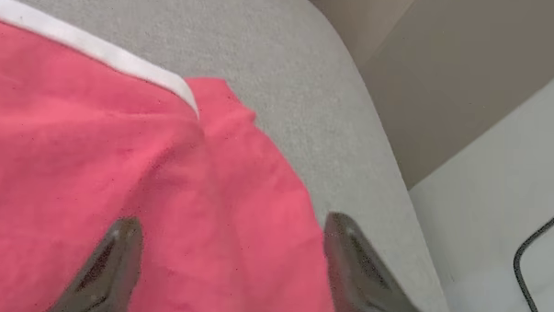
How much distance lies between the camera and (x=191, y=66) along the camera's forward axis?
0.893 ft

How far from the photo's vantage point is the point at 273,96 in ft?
0.967

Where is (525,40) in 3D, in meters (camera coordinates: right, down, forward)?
(0.223, -0.104, 0.443)

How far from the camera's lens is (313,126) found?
297 mm

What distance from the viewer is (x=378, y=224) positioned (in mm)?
275

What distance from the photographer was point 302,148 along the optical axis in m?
0.277

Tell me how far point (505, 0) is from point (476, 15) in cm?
2.3

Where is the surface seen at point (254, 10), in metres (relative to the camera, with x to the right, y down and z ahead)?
(-0.018, -0.110, 0.353)

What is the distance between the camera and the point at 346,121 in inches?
12.57

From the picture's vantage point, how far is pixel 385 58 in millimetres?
445

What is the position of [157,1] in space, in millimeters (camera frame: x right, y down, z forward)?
(-79, -101, 298)

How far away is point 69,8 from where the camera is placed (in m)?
0.251

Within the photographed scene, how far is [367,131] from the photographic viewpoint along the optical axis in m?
0.328
